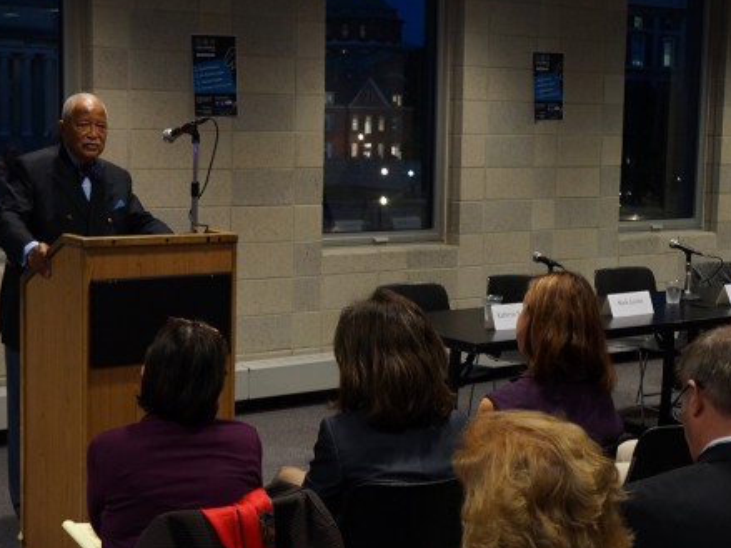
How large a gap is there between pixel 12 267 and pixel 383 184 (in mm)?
3776

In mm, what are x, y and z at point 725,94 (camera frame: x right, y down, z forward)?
(2681, -1341, 9498)

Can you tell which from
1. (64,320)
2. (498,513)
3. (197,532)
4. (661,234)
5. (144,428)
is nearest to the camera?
(498,513)

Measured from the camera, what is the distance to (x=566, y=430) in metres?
1.85

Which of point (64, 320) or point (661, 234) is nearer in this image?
point (64, 320)

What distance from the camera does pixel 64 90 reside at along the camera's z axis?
263 inches

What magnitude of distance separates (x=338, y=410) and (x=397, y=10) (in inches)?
213

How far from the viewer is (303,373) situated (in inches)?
286

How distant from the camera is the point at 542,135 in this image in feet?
27.4

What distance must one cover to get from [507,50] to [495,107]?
0.37 meters

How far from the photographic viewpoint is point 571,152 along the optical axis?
855cm

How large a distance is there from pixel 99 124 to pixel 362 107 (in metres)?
3.41

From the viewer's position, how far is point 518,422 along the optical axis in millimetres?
1870

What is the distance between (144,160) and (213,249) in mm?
2542

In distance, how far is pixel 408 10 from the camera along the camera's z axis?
26.5 ft

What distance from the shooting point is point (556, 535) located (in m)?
1.73

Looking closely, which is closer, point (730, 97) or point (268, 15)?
point (268, 15)

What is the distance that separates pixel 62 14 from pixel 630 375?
436cm

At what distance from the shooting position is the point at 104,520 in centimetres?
275

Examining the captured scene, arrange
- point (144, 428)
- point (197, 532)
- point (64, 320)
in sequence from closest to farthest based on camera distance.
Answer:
point (197, 532)
point (144, 428)
point (64, 320)

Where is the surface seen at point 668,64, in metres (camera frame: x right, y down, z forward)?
(2.25, -1.56, 9.45)

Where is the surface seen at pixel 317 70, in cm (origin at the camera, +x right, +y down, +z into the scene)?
(-28, -118, 735)

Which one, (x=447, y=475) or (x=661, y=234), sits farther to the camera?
(x=661, y=234)
